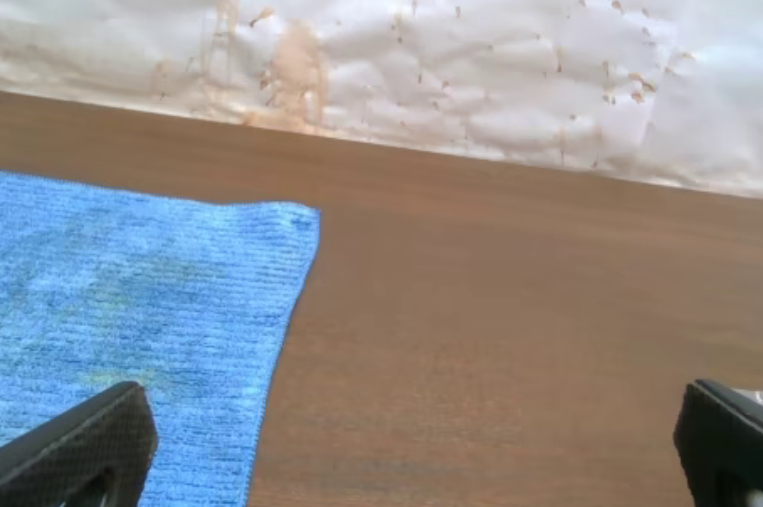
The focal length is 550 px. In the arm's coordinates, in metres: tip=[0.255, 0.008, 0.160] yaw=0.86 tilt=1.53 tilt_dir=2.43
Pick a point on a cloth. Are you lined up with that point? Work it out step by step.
Cloth: pixel (64, 287)
Going straight down, the gripper lands: below the picture
Offset right in the picture: about -0.204 m
Offset up in the picture: about 0.196 m
Picture right, in the arm's axes = (cos(yaw), sin(yaw)) = (cos(0.86), sin(0.86)) = (0.652, 0.758)
Picture up, in the arm's axes = (-sin(yaw), cos(yaw)) = (-0.758, 0.652)
Move = offset right * picture right + offset up * picture up = -0.204 * (0.652, 0.758) + 0.196 * (-0.758, 0.652) = (-0.282, -0.027) m
New position = tip + move = (0.255, 0.008) + (-0.282, -0.027) = (-0.027, -0.019) m
Distance to move = sqrt((-0.282)^2 + (-0.027)^2) = 0.283 m
Lined up (within 0.02 m)? 0.283 >= 0.02, so no
